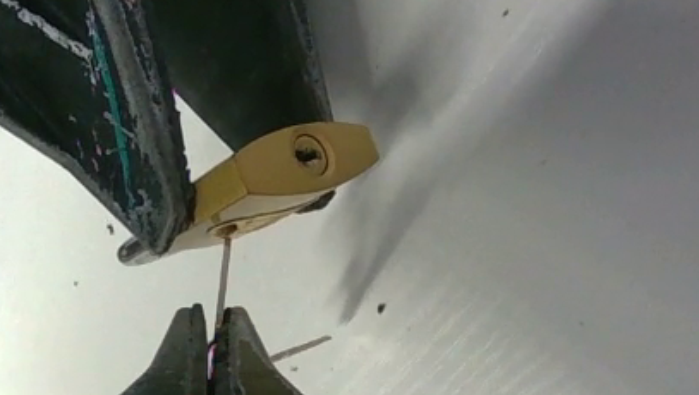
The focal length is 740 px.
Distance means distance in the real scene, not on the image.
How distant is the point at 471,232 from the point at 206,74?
0.223 ft

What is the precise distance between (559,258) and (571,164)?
0.72 inches

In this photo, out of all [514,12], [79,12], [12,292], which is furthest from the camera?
[12,292]

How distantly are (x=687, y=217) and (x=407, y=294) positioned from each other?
2.34 inches

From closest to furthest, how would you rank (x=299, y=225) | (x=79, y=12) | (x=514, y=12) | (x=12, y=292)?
1. (x=79, y=12)
2. (x=514, y=12)
3. (x=299, y=225)
4. (x=12, y=292)

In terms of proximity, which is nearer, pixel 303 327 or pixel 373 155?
pixel 373 155

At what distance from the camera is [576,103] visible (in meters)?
0.15

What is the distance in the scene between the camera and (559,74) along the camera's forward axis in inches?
5.79

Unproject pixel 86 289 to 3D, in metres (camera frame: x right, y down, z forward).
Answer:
(-0.095, 0.033, 0.255)

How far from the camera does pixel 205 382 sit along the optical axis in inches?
3.95

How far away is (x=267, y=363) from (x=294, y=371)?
91mm

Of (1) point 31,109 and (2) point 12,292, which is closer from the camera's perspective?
(1) point 31,109

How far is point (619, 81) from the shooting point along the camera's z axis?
0.463 ft

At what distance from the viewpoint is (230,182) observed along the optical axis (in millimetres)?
124

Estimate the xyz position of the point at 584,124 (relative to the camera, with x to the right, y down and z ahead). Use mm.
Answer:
(42, -13, 146)

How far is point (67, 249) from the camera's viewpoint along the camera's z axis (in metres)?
0.26

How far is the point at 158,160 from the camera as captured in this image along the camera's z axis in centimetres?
12.4

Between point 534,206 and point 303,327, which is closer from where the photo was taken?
point 534,206

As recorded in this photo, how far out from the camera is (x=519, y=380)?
0.520 ft

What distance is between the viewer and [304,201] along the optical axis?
0.14 metres

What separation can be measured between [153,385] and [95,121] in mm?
57

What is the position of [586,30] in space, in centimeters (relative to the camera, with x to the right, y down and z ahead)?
(4.1, -3.0, 14.4)

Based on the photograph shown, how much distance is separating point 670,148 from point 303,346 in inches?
3.87
